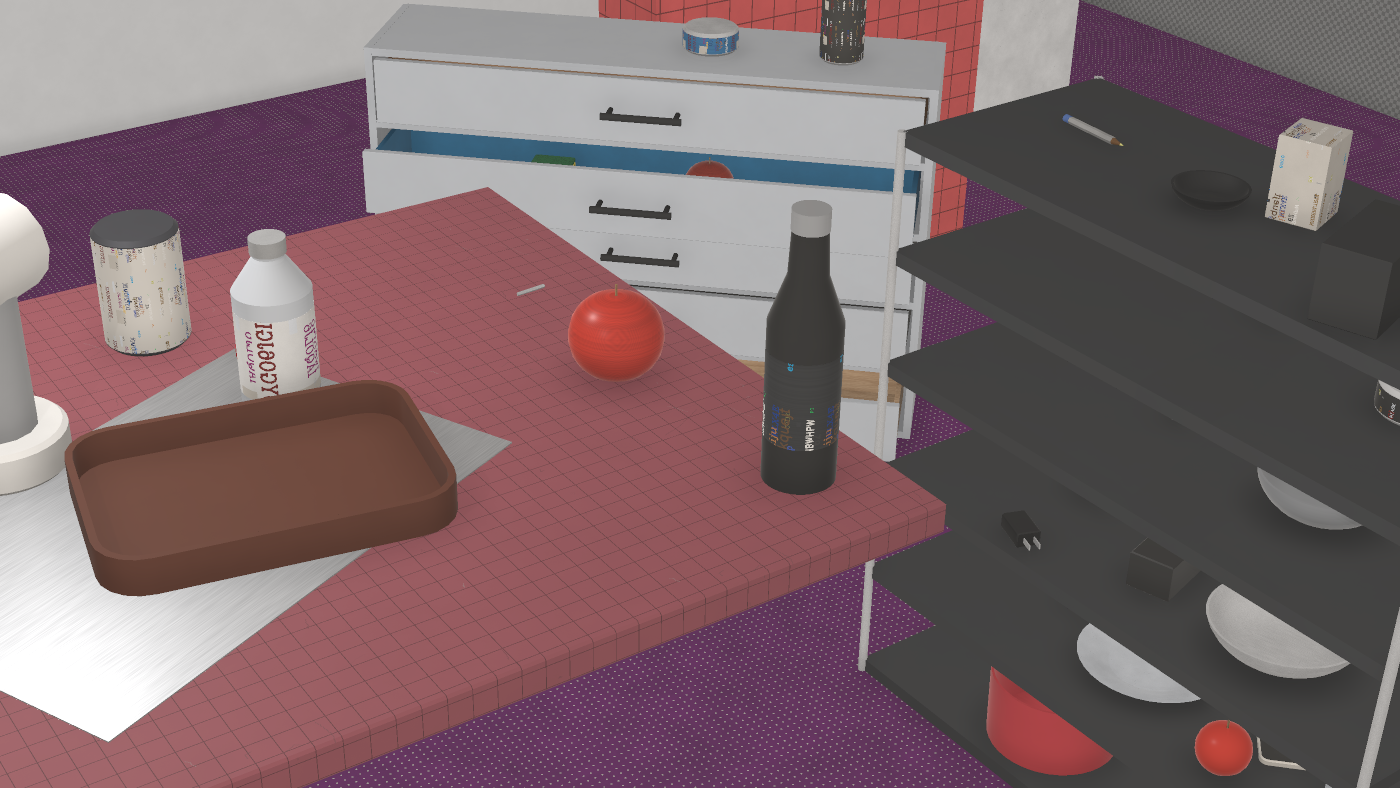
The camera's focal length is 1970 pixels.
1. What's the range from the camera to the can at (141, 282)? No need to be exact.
Its depth is about 5 feet.
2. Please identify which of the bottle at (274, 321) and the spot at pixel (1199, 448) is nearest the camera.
The bottle at (274, 321) sits closer.
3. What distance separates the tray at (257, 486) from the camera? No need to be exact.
Maybe 5 feet.
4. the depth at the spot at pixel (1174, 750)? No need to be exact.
I'd estimate 7 feet.
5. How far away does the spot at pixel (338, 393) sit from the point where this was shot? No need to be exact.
Depth: 5 feet.
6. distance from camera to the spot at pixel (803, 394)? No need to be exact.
5 feet from the camera.
